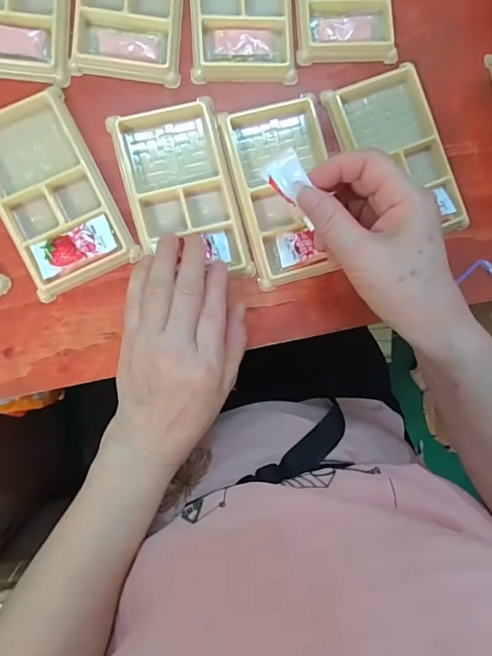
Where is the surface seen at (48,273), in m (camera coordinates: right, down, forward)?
(-0.144, -0.040, 0.317)

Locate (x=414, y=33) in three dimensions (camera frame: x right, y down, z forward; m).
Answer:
(0.135, -0.237, 0.346)

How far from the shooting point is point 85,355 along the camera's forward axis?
1.080 ft

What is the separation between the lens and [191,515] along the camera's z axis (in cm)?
30.0

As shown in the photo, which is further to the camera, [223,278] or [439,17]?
[439,17]

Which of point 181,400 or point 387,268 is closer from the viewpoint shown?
point 387,268

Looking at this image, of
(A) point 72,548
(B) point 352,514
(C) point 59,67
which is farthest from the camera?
(C) point 59,67

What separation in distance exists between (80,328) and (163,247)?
9.0cm

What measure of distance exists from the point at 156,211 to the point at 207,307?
0.09m

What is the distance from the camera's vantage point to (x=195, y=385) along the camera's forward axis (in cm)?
28.8

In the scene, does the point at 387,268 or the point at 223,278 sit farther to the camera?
the point at 223,278

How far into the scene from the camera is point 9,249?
0.32m

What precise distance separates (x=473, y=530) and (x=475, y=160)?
0.929 ft

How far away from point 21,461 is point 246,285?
52.5 centimetres

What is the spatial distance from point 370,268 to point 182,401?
14.8 cm

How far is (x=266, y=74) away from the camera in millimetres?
334

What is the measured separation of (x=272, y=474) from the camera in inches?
13.86

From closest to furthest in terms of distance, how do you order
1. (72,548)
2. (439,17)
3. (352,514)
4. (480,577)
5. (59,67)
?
(480,577) < (352,514) < (72,548) < (59,67) < (439,17)

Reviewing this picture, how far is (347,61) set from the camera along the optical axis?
34.7 cm

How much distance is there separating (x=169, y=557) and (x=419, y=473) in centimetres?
18.9

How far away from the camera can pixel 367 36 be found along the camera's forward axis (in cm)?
34.1

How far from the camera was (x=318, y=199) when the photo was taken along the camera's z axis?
0.896 ft

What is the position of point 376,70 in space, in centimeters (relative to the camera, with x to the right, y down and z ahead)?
(10.5, -20.9, 35.0)
